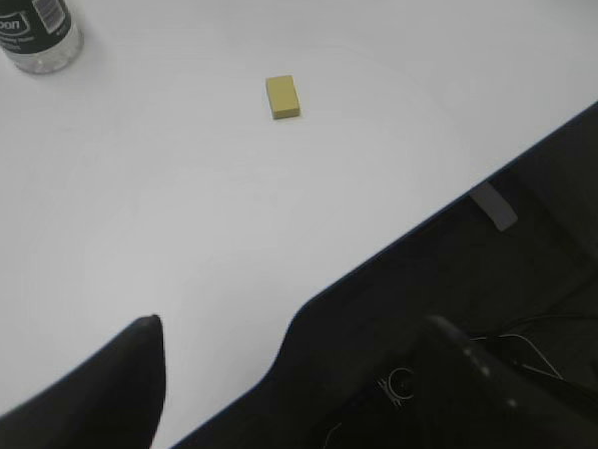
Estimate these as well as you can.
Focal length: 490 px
(1) What depth does the camera see the bottle at?
(1) 93.3 cm
(2) 150.9 cm
(3) 35.7 cm
(4) 57.7 cm
Solution: 3
(2) Up or down, in the image from the gripper's camera, to point the fingers at the yellow eraser?
(1) down
(2) up
Solution: 2
(3) Which way should I jog the tool to line it up with the bottle, left or right?
(1) right
(2) left
Solution: 2
(4) In the gripper frame, how far must I translate up or down so I'm aligned with the bottle?
(1) 7.4 cm down
(2) 7.4 cm up
Solution: 2
(5) In the direction the gripper is pointing, how far off is the yellow eraser?
(1) 29.2 cm
(2) 7.0 cm
(3) 3.4 cm
(4) 14.3 cm
Solution: 1
